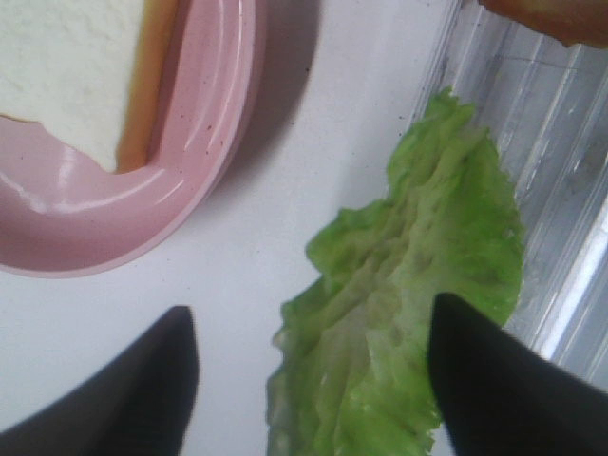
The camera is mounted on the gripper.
Ignoring sideways offset, the pink plate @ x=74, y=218 is ahead of the fingertips along the tool axis by 9.6 centimeters.
The gripper is lined up with the bread @ x=81, y=68 once it moves 7.8 centimeters to the left and 5.9 centimeters up.
Ignoring sideways offset, the bread @ x=81, y=68 is ahead of the fingertips along the tool axis by 7.8 centimeters.
Lining my fingers up with the pink plate takes a sideways move of 9.9 centimeters to the left.
